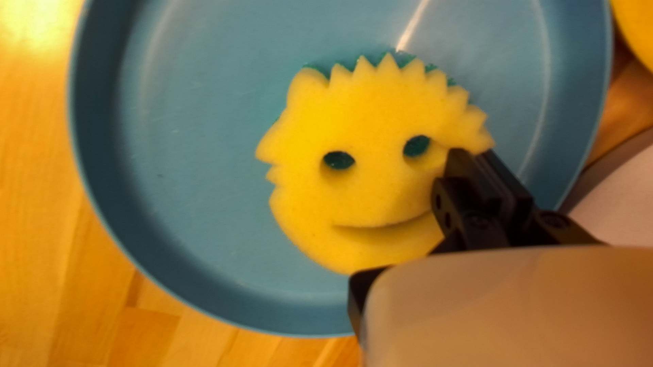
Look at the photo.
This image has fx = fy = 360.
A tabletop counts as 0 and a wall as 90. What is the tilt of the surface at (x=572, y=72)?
62°
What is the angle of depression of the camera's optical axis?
61°
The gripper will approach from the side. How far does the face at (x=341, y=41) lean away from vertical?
89°
